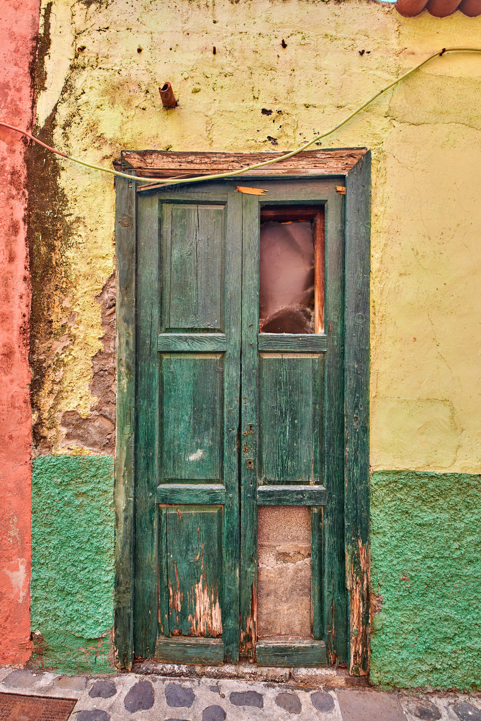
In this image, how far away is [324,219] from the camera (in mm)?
2012

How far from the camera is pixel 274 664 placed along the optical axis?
1945 millimetres

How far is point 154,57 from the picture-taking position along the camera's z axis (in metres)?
1.97

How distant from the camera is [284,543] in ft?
6.59

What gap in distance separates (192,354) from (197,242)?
598 mm

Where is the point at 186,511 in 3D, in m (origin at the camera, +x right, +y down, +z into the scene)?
(-0.28, 0.80, 2.00)

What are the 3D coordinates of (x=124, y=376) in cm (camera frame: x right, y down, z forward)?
(-60, 9, 197)

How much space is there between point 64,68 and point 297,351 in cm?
192

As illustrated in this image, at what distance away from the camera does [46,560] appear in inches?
76.5

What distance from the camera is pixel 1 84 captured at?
1995mm

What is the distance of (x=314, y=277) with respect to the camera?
2082 mm

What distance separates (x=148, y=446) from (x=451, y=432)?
61.1 inches

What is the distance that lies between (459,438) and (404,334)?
1.94ft

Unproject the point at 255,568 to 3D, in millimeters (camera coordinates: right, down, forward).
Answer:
(79, 1082, 1977)

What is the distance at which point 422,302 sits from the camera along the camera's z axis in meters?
1.92

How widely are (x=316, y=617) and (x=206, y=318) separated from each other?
166 cm

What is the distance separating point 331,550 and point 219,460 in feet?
2.41

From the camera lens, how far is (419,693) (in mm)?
1838
